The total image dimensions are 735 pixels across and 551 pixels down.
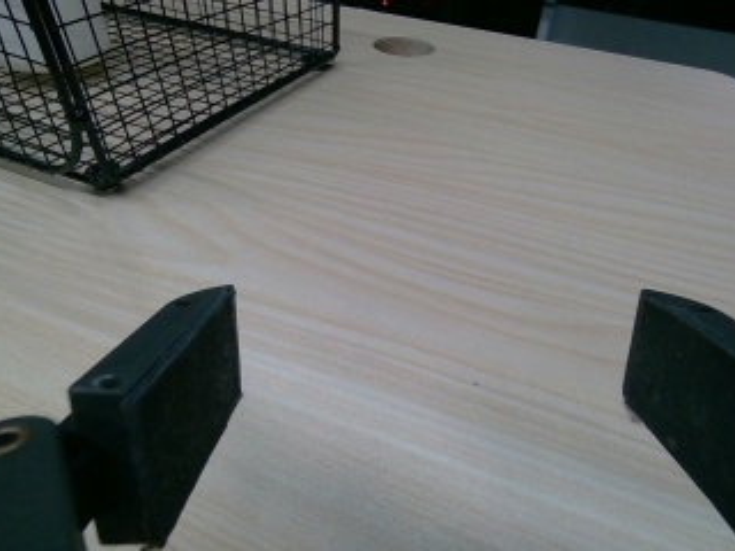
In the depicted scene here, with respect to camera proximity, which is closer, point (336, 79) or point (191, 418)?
point (191, 418)

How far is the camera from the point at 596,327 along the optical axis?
17.3cm

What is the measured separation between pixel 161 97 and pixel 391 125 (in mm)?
137

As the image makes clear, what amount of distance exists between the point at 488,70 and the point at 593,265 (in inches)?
8.59

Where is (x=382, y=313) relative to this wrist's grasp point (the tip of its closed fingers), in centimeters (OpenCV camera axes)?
(-0.7, 0.7, 6.3)

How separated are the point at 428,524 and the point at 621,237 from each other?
15.3cm

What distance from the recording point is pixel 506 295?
184 millimetres

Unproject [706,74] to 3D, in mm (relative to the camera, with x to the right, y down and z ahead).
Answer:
(264, -157, 378)

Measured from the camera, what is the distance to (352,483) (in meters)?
0.129

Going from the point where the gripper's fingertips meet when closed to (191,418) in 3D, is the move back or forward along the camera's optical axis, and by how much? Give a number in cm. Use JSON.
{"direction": "back", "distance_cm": 4.1}

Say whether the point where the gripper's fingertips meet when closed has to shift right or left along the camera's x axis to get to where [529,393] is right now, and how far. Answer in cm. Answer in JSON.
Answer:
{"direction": "right", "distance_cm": 3.7}

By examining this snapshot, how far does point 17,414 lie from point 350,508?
0.314 feet

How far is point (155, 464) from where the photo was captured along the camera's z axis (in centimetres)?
6.1

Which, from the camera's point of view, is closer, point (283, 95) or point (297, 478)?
point (297, 478)

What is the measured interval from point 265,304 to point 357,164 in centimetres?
10.4

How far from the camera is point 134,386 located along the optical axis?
57mm

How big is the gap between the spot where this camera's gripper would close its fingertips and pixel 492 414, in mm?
54

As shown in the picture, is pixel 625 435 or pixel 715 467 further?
pixel 625 435

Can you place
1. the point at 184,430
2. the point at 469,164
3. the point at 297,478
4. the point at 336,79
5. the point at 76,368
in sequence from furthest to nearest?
the point at 336,79
the point at 469,164
the point at 76,368
the point at 297,478
the point at 184,430

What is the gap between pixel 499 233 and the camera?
0.212 metres

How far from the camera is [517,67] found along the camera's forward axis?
0.369 m

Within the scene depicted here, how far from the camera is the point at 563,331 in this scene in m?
0.171

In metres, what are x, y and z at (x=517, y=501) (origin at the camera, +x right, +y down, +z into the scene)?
(0.039, 0.058, 0.127)

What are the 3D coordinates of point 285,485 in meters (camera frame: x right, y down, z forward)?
(-0.021, 0.054, 0.129)

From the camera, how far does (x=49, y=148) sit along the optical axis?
244mm

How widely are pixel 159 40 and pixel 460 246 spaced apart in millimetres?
298

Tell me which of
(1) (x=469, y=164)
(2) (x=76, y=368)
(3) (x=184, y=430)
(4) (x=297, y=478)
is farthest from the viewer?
(1) (x=469, y=164)
